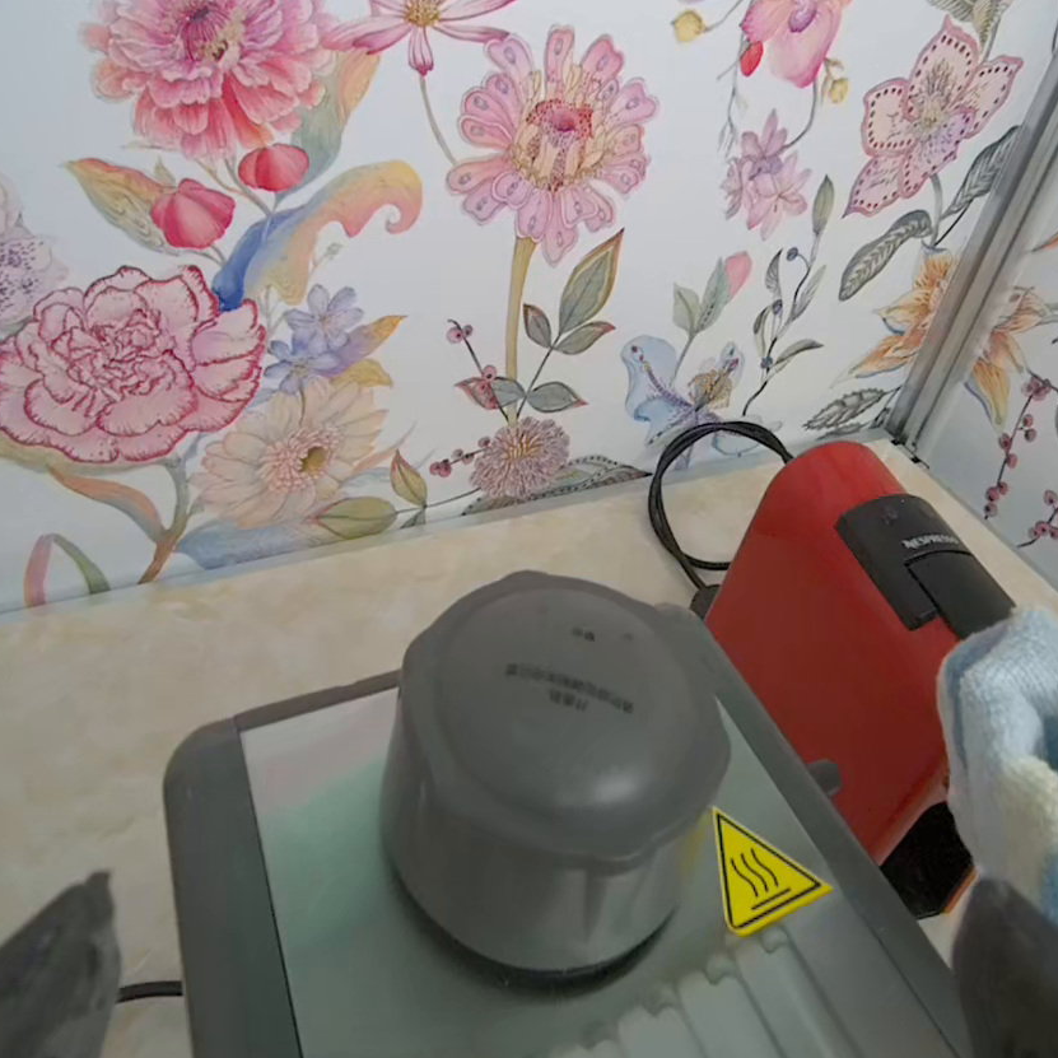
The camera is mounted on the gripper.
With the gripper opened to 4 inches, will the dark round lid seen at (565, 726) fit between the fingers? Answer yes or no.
Yes
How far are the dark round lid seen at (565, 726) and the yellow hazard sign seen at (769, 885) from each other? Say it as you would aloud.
Three inches
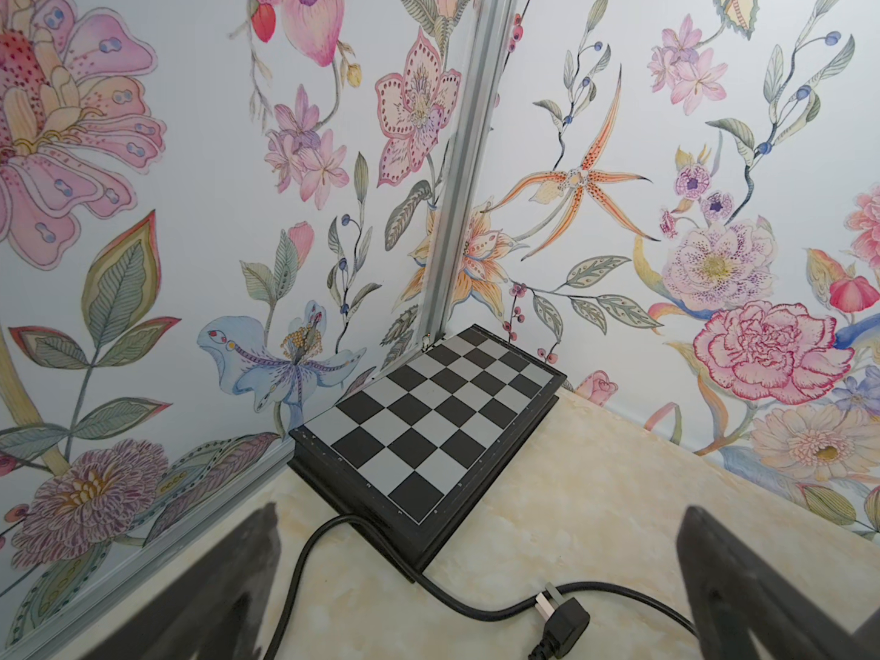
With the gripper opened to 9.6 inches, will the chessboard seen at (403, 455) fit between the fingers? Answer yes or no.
Yes
